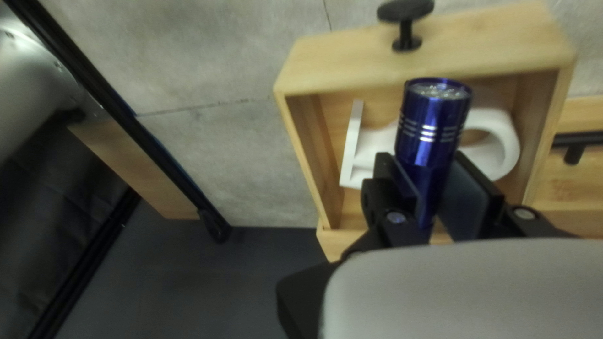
(1) Pick the farther one: the round black knob at pixel [406, 25] or the surface at [126, 249].
Solution: surface at [126, 249]
(2) Between the black bar handle at pixel [584, 138] and the blue flashlight at pixel [433, 119], which is at greater depth?
Solution: black bar handle
(3) Looking at this photo, what's the depth of the surface at [372, 324]? I need it in m. Leave out the unit.
Solution: 0.067
(4) Checking: how far is the surface at [220, 115] from my camera right now? I need it in m. Leave out the unit.
Solution: 0.461
(5) How far does the surface at [14, 26] lie from the point of view of this shot? I need it in m. Leave out the unit.
Solution: 0.400
